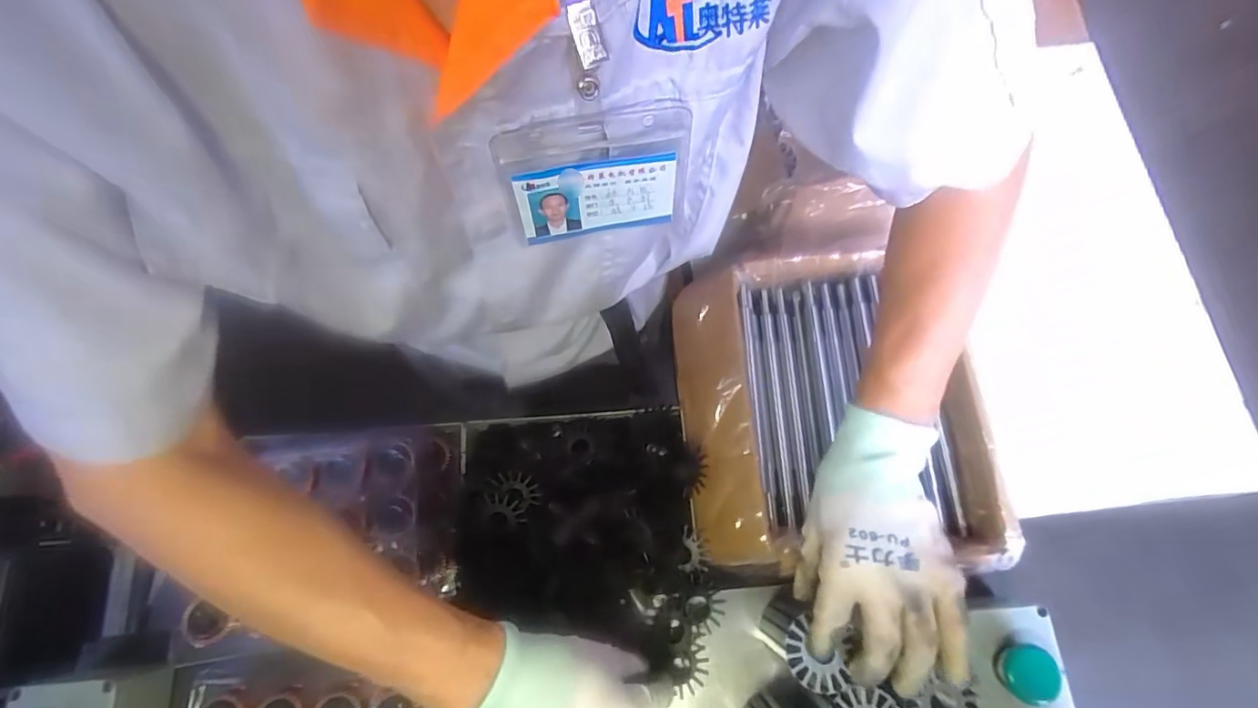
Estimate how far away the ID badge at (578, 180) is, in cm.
30.5
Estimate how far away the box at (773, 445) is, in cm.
52.6
